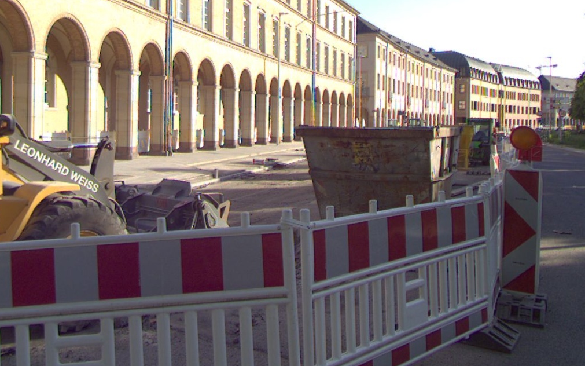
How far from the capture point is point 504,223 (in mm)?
5371

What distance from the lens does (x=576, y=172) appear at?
65.1 feet

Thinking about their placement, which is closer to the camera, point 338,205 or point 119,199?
point 119,199

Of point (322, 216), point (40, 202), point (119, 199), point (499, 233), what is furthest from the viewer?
point (322, 216)

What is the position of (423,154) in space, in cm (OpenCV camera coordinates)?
(168, -37, 785)

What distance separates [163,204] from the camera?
6.08 metres

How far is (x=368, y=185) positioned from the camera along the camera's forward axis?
8.38m

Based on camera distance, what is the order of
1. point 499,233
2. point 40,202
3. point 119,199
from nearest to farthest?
point 40,202 < point 499,233 < point 119,199

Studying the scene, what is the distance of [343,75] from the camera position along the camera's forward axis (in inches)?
2445

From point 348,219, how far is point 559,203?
220 inches

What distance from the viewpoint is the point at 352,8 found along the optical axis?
2521 inches

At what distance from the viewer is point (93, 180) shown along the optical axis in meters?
5.27

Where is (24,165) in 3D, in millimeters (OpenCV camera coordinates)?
(-2613, -147, 5249)

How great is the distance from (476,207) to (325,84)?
52418 millimetres

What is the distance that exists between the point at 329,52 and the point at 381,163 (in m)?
51.7

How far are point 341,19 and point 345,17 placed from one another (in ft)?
8.27

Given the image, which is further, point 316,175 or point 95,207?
point 316,175

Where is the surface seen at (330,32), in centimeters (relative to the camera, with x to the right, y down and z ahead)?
(374, -1445, 5706)

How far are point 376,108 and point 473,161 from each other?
56801 millimetres

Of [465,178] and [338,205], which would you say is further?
[465,178]

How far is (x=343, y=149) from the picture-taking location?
320 inches

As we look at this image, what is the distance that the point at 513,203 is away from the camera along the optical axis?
5324 mm

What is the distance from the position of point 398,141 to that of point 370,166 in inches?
22.8
